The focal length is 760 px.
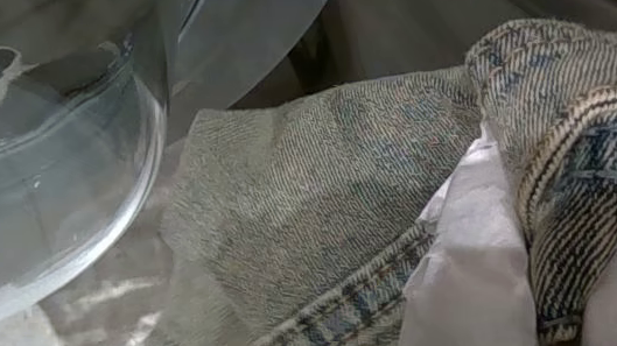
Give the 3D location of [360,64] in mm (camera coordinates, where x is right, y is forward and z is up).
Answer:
(46, 663, 93)

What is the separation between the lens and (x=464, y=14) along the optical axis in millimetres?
542

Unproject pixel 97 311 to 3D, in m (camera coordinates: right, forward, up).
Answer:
(-0.217, 0.859, -0.147)

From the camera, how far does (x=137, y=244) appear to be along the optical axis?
87.5 centimetres

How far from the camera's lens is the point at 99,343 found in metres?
0.846

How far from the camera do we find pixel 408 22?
1.896 feet

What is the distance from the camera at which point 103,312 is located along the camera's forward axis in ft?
2.814

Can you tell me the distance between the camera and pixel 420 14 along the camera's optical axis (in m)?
0.562

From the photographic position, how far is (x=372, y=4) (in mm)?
572

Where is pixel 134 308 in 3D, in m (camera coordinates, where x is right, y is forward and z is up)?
(-0.178, 0.850, -0.143)

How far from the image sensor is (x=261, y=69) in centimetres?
48.3

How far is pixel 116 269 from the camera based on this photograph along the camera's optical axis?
871 millimetres
